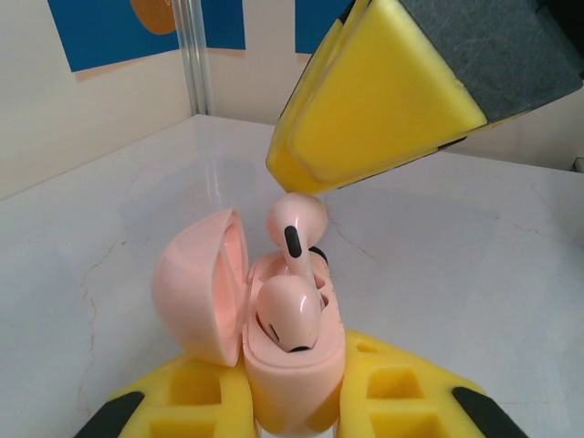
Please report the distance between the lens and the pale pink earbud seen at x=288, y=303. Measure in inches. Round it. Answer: 3 inches
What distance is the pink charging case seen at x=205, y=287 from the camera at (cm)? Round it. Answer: 7 centimeters
